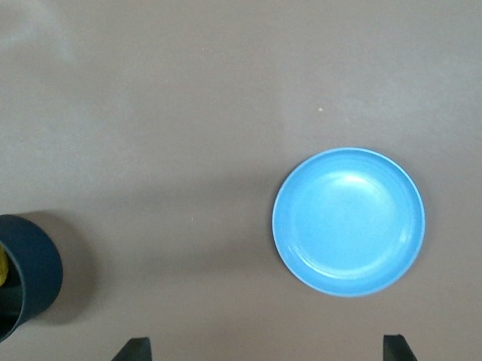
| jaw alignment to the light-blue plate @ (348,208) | right 8.7 cm; up 0.6 cm |
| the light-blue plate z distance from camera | 52.2 cm |
